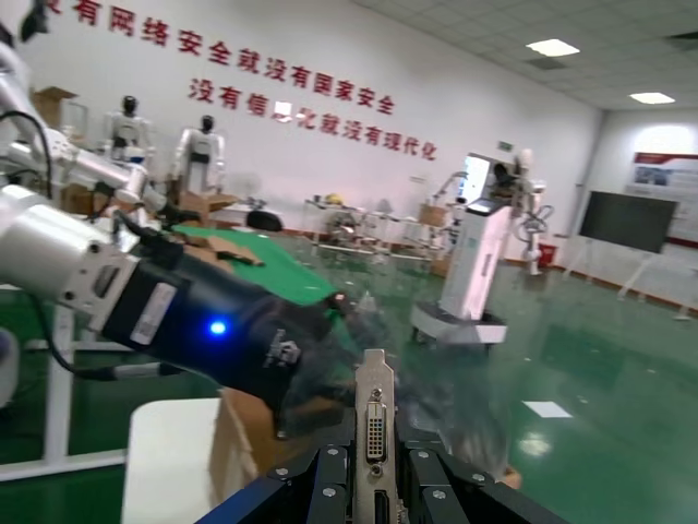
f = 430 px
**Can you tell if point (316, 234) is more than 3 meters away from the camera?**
Yes.

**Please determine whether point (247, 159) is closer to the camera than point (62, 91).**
No.

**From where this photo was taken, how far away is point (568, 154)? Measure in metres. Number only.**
7.82

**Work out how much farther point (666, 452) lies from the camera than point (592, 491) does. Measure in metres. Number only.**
0.53

